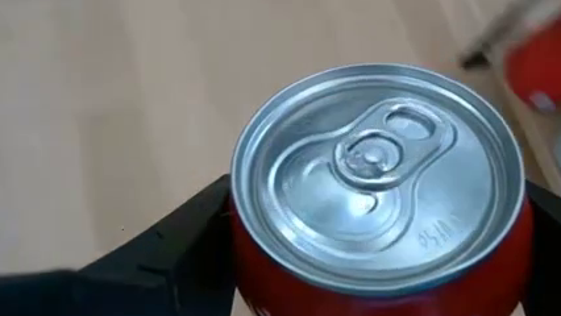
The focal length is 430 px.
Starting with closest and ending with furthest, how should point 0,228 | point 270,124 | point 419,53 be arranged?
point 270,124 → point 0,228 → point 419,53

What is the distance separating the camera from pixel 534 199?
8.8cm

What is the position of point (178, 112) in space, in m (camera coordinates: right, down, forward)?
(-0.075, -0.035, 0.336)

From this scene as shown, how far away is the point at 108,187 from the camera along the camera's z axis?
12.33 inches

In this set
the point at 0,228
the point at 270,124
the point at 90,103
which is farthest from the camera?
the point at 90,103

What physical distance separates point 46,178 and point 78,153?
0.024 metres

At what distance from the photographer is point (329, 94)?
94mm

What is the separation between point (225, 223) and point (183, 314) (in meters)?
0.020

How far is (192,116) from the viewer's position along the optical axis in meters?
0.337

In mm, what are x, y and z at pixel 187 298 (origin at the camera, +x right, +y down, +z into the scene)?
(-15, 22, 73)

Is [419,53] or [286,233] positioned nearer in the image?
[286,233]

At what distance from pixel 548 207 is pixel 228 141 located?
27.0 centimetres

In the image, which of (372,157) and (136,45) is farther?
(136,45)

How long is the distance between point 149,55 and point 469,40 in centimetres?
29.8

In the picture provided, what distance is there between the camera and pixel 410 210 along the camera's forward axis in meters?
0.077

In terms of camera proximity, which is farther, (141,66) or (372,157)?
(141,66)

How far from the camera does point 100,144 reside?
1.054ft

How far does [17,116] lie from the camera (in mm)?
318

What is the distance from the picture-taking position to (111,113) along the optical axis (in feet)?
1.078

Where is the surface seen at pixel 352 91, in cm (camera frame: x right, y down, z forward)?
(1.6, -1.5, 9.4)

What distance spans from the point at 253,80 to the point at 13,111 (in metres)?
0.167

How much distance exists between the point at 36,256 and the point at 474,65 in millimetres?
386

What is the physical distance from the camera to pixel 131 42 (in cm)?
34.7
